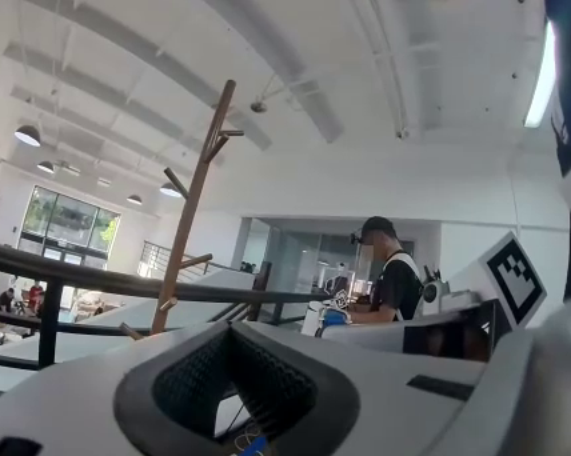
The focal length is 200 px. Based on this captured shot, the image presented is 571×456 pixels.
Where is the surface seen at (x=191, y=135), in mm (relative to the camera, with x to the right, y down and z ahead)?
(-1979, -2082, 3828)

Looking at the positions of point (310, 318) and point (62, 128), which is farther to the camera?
point (62, 128)

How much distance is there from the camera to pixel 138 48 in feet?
5.824

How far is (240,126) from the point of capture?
350.5 centimetres

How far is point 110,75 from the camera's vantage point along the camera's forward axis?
6.877 feet

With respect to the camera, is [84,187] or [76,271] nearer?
[76,271]

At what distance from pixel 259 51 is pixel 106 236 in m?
6.303

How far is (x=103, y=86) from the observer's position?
7.434 ft

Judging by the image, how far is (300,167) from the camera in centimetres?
370.9

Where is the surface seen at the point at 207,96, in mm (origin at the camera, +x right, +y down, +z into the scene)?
(-1205, -2256, 2844)

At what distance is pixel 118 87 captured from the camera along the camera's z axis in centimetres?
240.3

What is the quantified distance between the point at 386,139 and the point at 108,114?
5357mm

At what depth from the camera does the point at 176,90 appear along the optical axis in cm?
267.0

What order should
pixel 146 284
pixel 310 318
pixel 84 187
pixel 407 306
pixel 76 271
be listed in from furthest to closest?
pixel 84 187 > pixel 310 318 > pixel 407 306 > pixel 146 284 > pixel 76 271

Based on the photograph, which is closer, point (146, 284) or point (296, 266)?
point (146, 284)

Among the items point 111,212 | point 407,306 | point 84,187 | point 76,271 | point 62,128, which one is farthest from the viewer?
point 111,212

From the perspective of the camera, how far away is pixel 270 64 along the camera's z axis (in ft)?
6.791

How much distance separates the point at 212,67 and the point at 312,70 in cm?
145.7

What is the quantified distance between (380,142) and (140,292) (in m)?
3.638

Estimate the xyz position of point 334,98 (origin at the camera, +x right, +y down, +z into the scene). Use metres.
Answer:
(0.784, -1.849, 2.675)

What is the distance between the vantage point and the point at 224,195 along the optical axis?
14.723 ft

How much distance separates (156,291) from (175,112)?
3.925m

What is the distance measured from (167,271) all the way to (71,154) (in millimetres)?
6537
